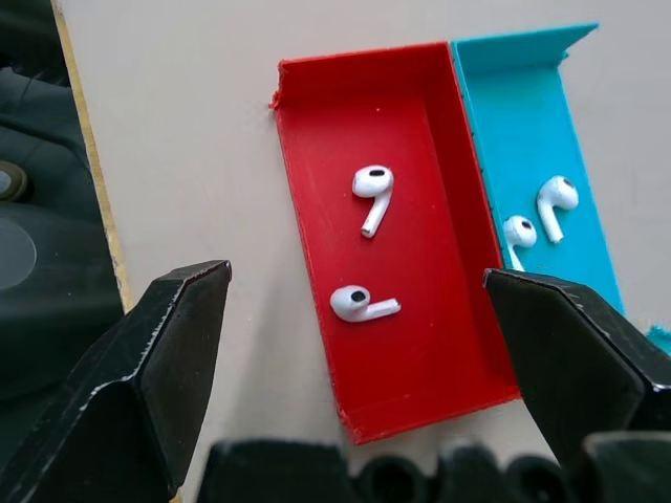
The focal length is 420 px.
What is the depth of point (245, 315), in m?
0.174
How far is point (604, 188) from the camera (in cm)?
20.1
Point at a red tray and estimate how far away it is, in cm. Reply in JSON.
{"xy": [427, 364], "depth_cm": 17.7}
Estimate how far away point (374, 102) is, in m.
0.188
